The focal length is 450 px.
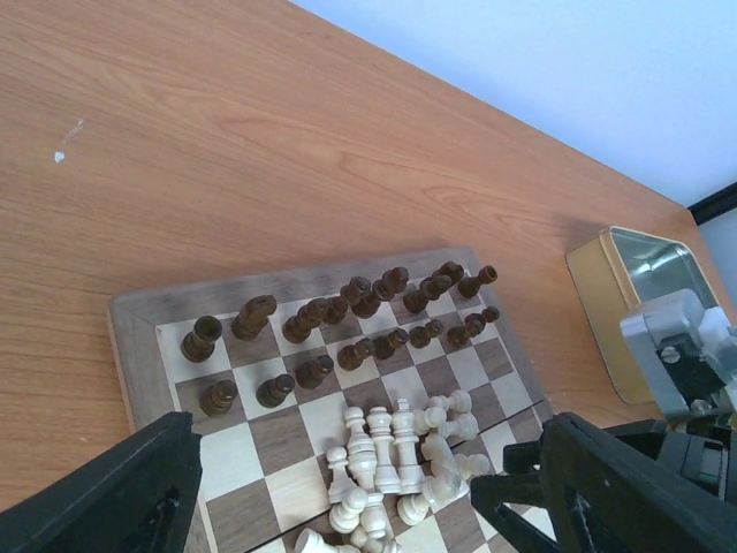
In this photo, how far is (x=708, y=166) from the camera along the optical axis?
730mm

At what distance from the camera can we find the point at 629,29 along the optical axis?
525mm

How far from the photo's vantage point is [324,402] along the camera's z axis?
0.267m

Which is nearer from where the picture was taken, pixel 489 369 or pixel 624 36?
pixel 489 369

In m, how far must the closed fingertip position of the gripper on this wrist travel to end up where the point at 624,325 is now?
0.124

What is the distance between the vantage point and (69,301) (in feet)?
0.808

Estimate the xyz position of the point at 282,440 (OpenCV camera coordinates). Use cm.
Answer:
(-4.5, 8.9, 24.5)

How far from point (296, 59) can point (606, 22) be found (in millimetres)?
367

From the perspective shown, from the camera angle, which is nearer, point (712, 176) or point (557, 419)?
point (557, 419)

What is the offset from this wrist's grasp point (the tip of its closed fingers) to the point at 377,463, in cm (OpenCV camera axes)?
(0.6, 7.0, 15.9)

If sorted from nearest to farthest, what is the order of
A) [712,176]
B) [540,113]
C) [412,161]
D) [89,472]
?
[89,472], [412,161], [540,113], [712,176]

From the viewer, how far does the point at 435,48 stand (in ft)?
1.784

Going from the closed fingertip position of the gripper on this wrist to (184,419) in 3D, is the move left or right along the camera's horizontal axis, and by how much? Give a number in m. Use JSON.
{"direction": "left", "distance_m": 0.037}

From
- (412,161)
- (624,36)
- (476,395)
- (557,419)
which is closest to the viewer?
(557,419)

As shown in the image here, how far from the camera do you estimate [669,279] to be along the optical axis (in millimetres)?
576

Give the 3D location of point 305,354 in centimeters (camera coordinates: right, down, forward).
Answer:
(-3.6, 4.7, 27.6)

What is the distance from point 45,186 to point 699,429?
366 mm

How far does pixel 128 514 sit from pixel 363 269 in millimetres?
266

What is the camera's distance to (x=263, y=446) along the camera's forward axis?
23.9 cm

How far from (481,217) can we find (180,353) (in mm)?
338

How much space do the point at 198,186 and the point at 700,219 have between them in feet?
2.917

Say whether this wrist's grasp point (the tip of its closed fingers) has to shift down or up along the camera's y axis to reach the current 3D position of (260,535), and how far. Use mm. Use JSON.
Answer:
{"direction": "down", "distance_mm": 91}

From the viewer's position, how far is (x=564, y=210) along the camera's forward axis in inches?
22.34

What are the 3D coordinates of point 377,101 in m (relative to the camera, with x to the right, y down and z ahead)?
(0.013, -0.184, 0.471)

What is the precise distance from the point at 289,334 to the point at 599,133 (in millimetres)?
607

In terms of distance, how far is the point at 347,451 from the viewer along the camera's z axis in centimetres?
25.5

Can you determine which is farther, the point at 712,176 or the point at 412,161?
the point at 712,176
